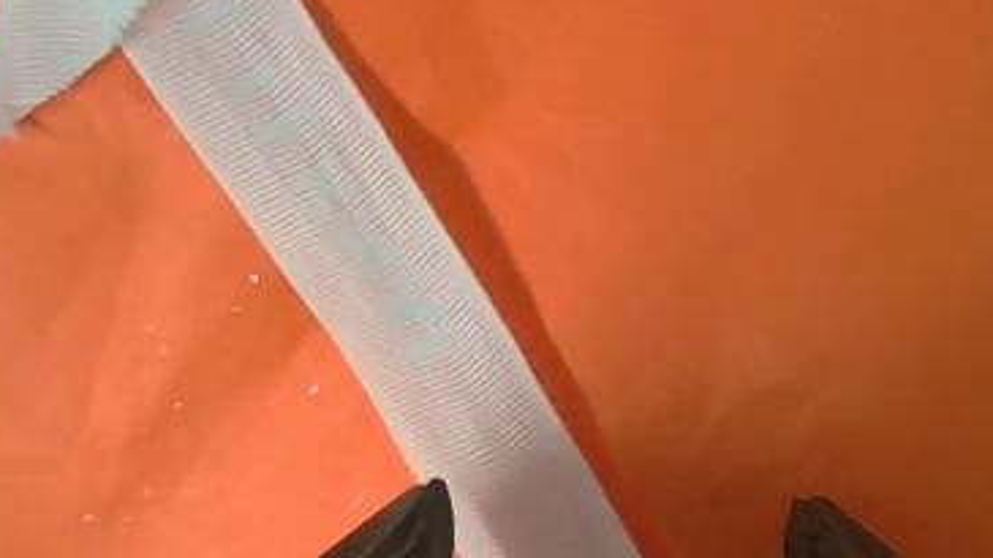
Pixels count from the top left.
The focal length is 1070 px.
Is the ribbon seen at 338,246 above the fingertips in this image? yes
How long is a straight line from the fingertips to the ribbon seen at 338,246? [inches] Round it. 2 in
